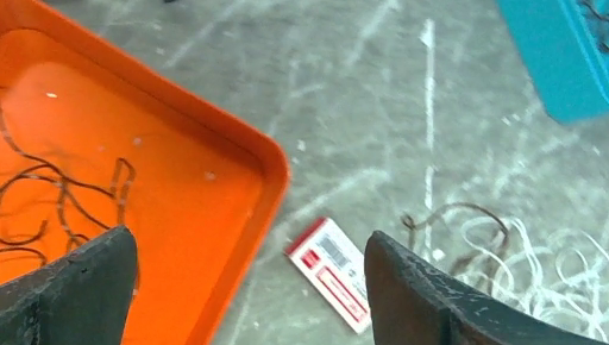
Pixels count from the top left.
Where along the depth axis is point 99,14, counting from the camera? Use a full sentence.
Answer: The z-distance from the camera to point 99,14 is 0.312 m.
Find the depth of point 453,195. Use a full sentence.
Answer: Point 453,195 lies at roughly 0.389 m from the camera.
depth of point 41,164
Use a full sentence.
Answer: The z-distance from the camera to point 41,164 is 0.290 m.
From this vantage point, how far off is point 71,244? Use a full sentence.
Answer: The range from the camera to point 71,244 is 0.291 m.
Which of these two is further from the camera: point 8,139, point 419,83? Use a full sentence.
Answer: Between point 8,139 and point 419,83, the object deeper in the scene is point 419,83.
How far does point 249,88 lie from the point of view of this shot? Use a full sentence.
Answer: Point 249,88 has a depth from the camera of 0.342 m.
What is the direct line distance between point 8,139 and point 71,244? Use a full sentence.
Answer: A straight line from point 8,139 to point 71,244 would be 0.071 m long.
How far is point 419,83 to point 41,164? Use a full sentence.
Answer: The Euclidean distance from point 419,83 to point 41,164 measures 0.266 m.
